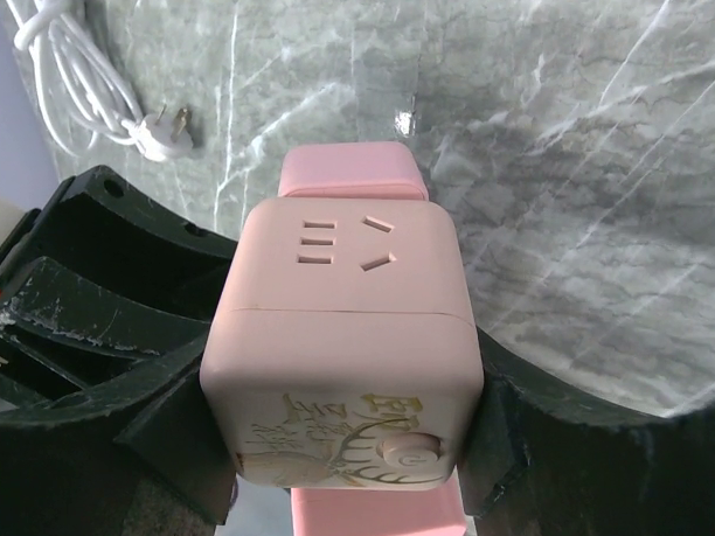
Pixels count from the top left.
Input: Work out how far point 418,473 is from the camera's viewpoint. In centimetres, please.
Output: 10.7
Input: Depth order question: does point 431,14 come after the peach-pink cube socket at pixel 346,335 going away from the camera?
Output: Yep.
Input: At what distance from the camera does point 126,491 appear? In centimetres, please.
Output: 7.2
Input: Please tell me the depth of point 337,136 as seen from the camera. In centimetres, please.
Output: 24.3
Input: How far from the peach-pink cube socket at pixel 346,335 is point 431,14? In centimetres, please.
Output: 15.1
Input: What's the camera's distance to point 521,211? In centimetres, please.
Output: 19.4
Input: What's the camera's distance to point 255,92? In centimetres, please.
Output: 26.9
